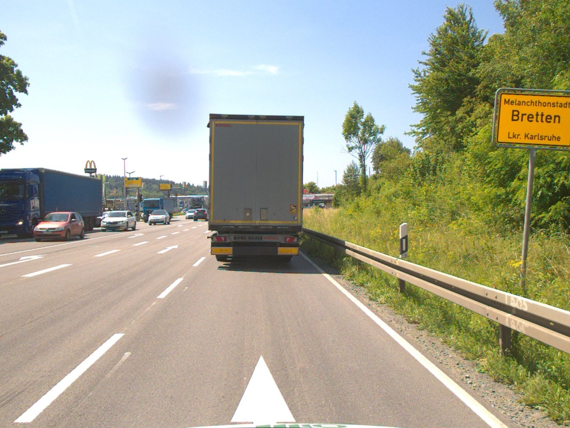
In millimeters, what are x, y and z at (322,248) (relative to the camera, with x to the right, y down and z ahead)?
(1321, 1163, 20544)

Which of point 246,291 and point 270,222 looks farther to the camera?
point 270,222

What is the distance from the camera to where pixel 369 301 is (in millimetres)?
10254

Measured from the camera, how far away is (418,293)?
9.52 m

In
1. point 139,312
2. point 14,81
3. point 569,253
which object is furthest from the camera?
point 14,81

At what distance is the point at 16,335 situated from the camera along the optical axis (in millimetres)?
6993

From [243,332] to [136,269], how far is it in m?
8.45

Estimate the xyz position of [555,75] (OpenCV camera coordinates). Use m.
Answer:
(8.33, -4.06, 17.89)

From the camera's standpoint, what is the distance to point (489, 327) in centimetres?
641

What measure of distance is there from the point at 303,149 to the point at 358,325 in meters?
7.96

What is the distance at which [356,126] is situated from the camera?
48.3 m

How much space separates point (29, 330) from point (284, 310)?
3.71 m

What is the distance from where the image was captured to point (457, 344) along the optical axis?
269 inches

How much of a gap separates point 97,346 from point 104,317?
1.83m

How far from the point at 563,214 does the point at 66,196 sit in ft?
111

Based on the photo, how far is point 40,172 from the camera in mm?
34967

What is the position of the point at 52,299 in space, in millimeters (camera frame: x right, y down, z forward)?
(-4042, 1412, 9895)

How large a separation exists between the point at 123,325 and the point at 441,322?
13.9ft

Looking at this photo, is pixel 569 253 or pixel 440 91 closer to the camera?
pixel 569 253

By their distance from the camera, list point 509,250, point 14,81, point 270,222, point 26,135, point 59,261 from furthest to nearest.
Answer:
point 26,135 > point 14,81 > point 59,261 > point 270,222 > point 509,250

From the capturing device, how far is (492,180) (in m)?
16.6

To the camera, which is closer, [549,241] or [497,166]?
[549,241]

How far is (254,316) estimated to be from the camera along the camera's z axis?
27.8ft
